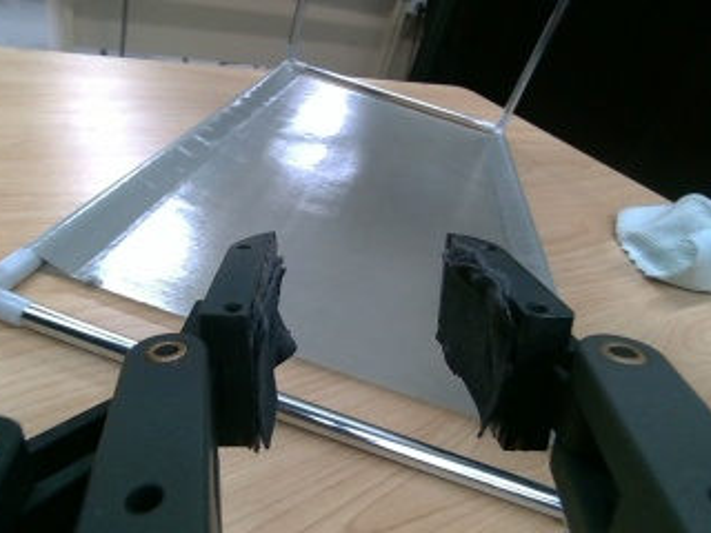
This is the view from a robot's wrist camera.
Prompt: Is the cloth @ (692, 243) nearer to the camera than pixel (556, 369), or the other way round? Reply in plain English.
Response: I'd say pixel (556, 369).

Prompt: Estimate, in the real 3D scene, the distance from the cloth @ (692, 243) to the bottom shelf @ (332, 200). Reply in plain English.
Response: Somewhere around 25.7 cm.

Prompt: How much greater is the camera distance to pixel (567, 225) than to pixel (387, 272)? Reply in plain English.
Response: Close to 13.4 cm.

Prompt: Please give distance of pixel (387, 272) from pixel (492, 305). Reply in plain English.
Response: Around 19.9 cm.

